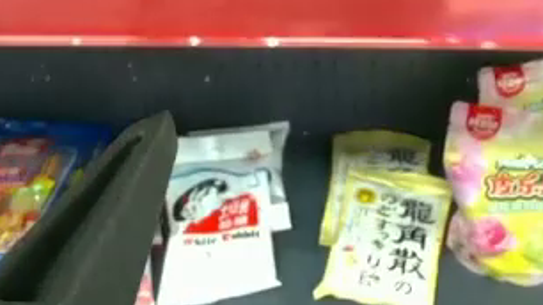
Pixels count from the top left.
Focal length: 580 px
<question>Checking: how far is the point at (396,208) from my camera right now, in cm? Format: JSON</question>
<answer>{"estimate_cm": 69.7}</answer>
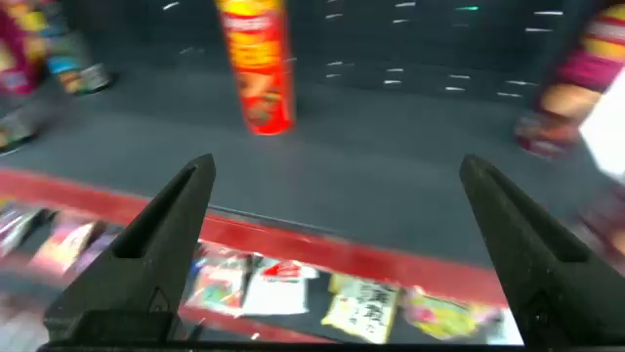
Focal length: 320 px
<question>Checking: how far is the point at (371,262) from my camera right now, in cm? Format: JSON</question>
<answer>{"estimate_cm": 32.7}</answer>
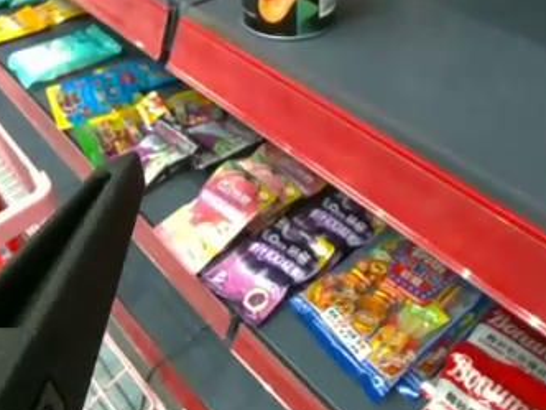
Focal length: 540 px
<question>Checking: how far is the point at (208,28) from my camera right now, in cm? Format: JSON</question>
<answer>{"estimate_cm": 35.8}</answer>
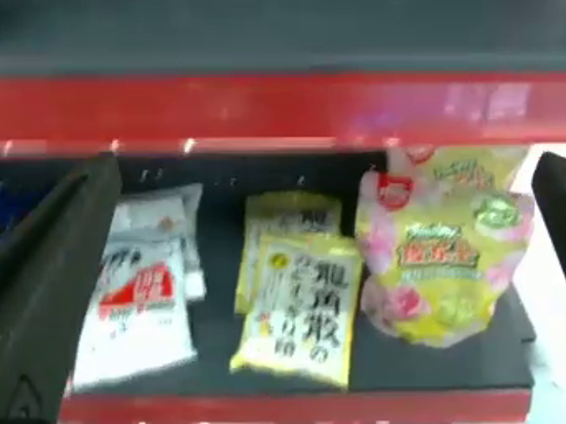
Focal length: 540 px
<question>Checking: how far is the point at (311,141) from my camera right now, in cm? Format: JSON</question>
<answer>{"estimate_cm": 28.8}</answer>
